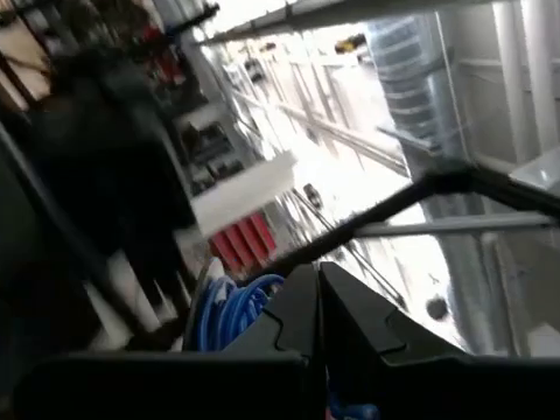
(1) Hey, which is nearer the camera, pixel (471, 61) or pixel (543, 196)?
Solution: Pixel (543, 196).
(2) What depth would a depth sensor at the camera report for pixel (362, 217) in meters?
Solution: 0.68 m.
(3) Which lies at the greater depth: pixel (439, 22) or pixel (159, 152)?
Solution: Pixel (439, 22).
(4) From the camera's point of view, is pixel (21, 34) or pixel (435, 154) farther away?
Solution: Pixel (435, 154).
(5) Pixel (21, 34) and pixel (471, 61): distance in meters?
Solution: 2.56 m.
